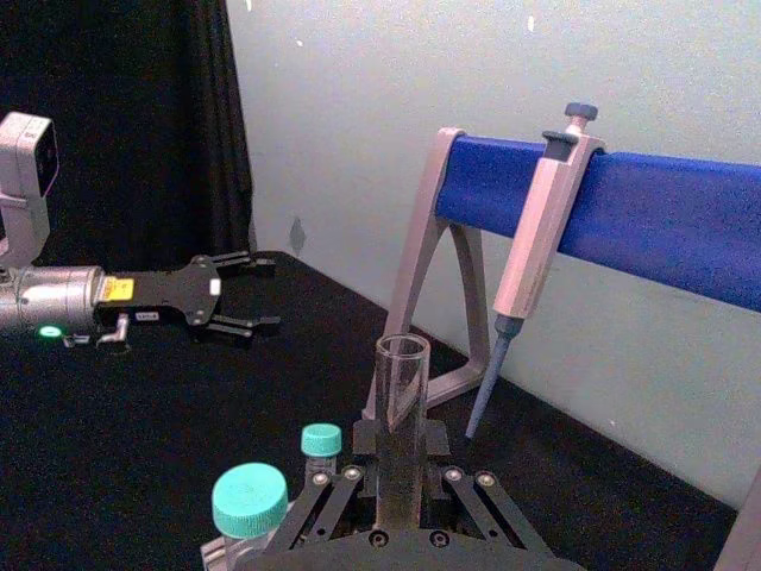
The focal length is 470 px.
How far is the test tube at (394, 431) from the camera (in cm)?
14.3
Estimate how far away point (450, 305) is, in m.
0.590
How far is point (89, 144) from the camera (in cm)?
85.1
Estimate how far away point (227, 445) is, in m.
0.422
